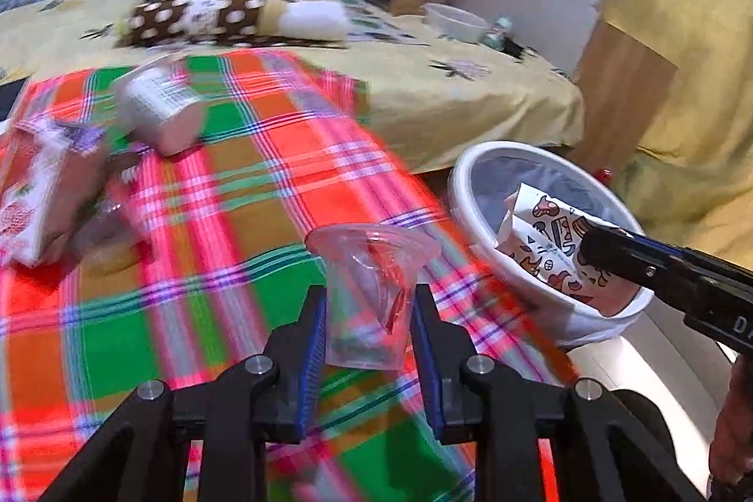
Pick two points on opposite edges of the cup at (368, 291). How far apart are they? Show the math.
True span ≈ 4.9 cm
Edge pixels: (363, 368), (374, 224)
Span in pixels = √((374 − 363)² + (368 − 224)²) = 144 px
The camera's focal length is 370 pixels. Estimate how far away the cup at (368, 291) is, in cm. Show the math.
Depth = focal length × true span ÷ span in pixels = 370 × 4.9 ÷ 144 = 12.6 cm
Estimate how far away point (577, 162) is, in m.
1.079
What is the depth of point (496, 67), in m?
0.938
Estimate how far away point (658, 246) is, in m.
0.130
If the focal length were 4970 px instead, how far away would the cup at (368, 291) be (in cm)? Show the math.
Depth = focal length × true span ÷ span in pixels = 4970 × 4.9 ÷ 144 = 169.1 cm
